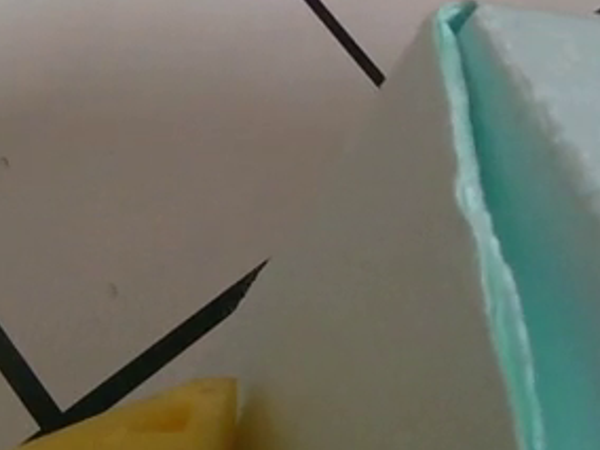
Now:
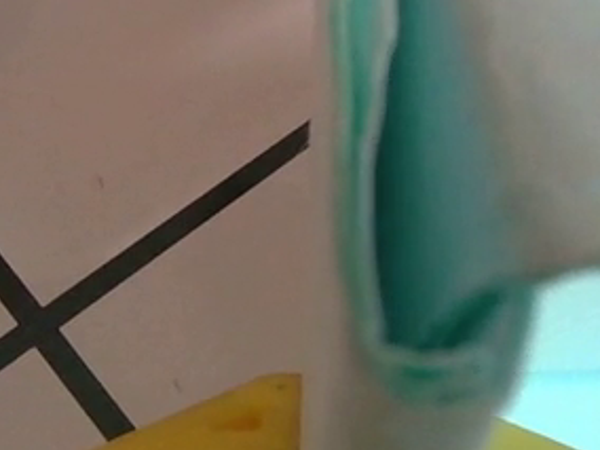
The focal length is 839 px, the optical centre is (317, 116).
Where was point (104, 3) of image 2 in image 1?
[119, 103]
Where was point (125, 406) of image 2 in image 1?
out of view
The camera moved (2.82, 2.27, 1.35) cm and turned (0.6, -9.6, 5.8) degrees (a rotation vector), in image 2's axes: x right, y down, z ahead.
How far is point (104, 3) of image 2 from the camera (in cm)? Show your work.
In image 1: (119, 103)
Lens distortion: small
Without the rotation = (119, 103) rotated by (-0.6, 9.6, -5.8) degrees = (263, 125)
Parallax in x = 263 - 104 = 159 px
Pixels from centre = 263 - 317 = -54 px
Depth = (focal length × move right - pixels from centre × move ahead) / parallax = (839 × 2.82 - (-54) × 1.35) / 159 = (2365.98 - (-72.9)) / 159 = 2438.88 / 159 = 15.3 cm
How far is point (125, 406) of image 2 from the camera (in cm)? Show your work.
In image 1: out of view, so can't triangulate
Estimated depth ≈ 11.7 cm
